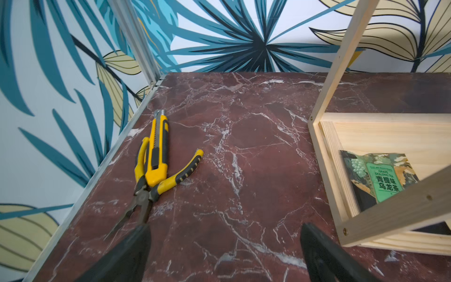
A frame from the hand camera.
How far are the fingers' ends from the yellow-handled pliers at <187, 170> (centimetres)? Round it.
15
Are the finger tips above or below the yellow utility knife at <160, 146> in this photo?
Below.
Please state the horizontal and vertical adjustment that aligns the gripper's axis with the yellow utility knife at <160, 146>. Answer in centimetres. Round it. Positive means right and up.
[-11, -4]
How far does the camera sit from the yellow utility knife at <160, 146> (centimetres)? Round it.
26
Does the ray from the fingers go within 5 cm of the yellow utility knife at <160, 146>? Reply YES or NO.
NO.
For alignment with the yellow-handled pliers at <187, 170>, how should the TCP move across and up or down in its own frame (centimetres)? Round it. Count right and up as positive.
[-6, -6]
